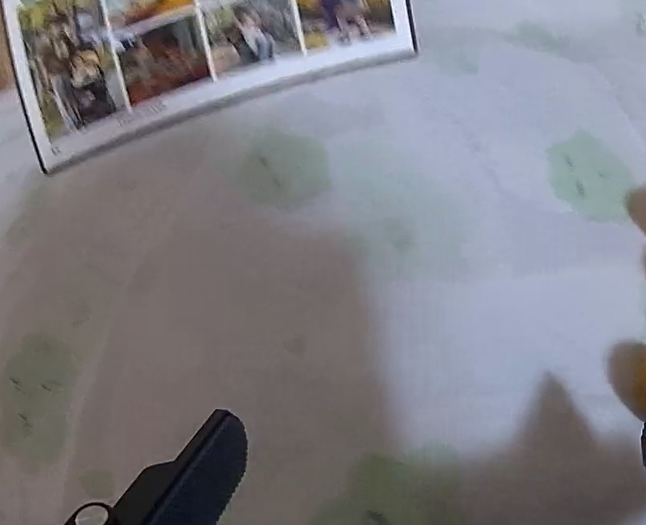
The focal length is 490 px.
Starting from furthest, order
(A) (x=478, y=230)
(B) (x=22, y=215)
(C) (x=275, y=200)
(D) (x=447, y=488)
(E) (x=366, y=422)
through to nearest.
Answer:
1. (B) (x=22, y=215)
2. (C) (x=275, y=200)
3. (A) (x=478, y=230)
4. (E) (x=366, y=422)
5. (D) (x=447, y=488)

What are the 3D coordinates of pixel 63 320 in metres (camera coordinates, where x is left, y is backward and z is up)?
(0.125, -0.208, -0.026)

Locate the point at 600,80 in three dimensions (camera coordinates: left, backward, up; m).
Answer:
(-0.178, -0.274, 0.125)

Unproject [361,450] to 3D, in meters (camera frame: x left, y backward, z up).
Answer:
(-0.010, -0.140, -0.056)

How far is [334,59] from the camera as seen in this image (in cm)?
32.9

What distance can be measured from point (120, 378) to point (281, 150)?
15.0 cm

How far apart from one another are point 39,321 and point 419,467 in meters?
0.19

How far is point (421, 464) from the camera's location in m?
0.13

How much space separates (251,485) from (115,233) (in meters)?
0.16

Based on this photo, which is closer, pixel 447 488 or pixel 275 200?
pixel 447 488

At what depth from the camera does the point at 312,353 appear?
0.554 feet

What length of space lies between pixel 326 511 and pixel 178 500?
0.196ft

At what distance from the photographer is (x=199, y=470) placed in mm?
92

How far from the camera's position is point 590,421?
12.7cm

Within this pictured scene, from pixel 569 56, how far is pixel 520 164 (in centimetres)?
15.6

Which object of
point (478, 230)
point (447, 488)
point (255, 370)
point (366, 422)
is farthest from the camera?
point (478, 230)

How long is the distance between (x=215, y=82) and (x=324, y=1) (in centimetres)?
9.3

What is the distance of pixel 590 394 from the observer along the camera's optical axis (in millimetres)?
134

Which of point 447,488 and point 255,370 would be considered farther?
point 255,370

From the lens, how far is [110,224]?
0.25 m

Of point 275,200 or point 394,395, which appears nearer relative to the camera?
point 394,395

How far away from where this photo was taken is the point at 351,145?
0.26 m

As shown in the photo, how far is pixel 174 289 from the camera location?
0.677ft
